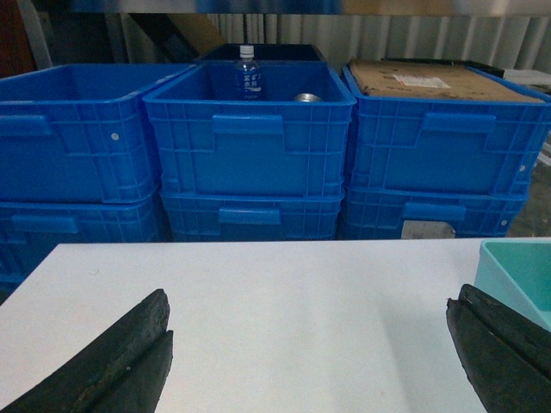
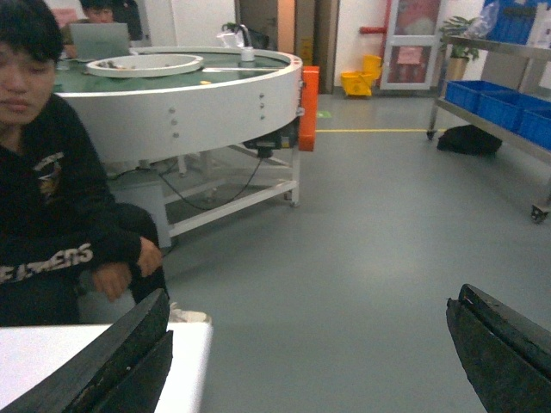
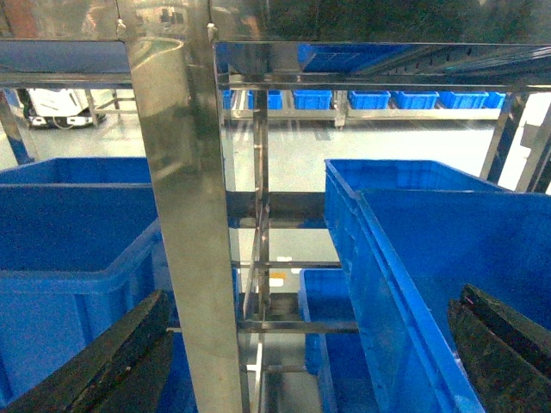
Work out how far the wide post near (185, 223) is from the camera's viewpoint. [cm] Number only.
18.7

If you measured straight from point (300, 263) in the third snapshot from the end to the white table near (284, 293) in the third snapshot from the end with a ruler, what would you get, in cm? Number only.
6.6

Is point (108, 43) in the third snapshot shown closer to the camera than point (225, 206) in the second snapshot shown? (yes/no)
Yes.

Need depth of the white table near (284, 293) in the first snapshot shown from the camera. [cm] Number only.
46.1

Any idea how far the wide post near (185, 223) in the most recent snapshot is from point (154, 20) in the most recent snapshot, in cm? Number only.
9.6

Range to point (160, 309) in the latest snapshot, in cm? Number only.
9.4

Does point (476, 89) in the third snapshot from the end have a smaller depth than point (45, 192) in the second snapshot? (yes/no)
Yes.

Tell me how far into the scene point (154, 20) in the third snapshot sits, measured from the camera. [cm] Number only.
14.0

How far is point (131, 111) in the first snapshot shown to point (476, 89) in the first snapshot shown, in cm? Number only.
61.2

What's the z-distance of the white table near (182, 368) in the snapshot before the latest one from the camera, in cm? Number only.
36.3

